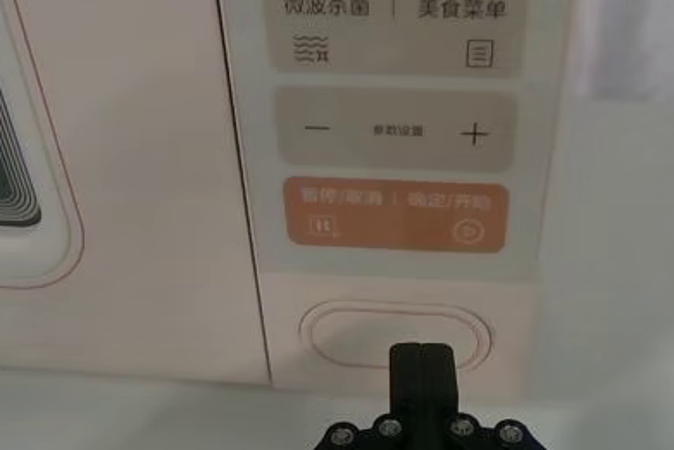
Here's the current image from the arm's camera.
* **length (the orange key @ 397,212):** 2.3 inches
